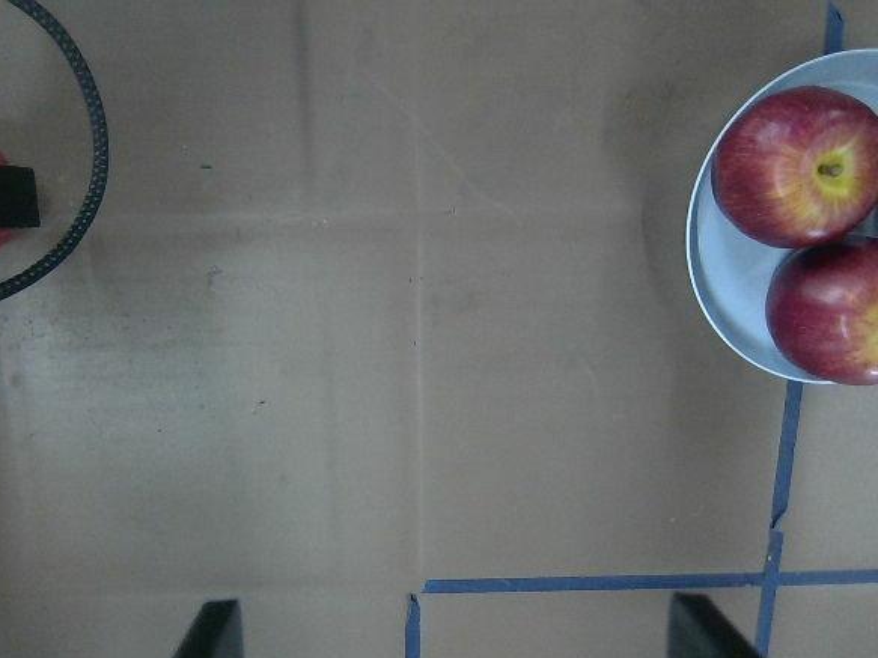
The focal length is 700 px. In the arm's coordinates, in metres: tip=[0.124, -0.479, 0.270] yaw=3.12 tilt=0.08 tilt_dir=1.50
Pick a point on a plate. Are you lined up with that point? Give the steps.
Plate: pixel (732, 267)
Going straight down, the gripper lands at: (422, 380)
Gap right in the image ≈ 0.183 m
Gap up in the image ≈ 0.066 m
Image right, in the arm's axes = (cos(yaw), sin(yaw)) = (cos(3.12), sin(3.12)) = (-1.000, 0.022)
Image up, in the arm's axes = (-sin(yaw), cos(yaw)) = (-0.022, -1.000)
Move = gap right × image right + gap up × image up = 0.183 × (-1.000, 0.022) + 0.066 × (-0.022, -1.000) = (-0.184, -0.062) m
Target = tip + move = (0.124, -0.479) + (-0.184, -0.062) = (-0.060, -0.541) m
Distance to move = √((-0.184)² + (-0.062)²) = 0.194 m
Lined up (within 0.02 m)? 0.194 ≥ 0.02, so no
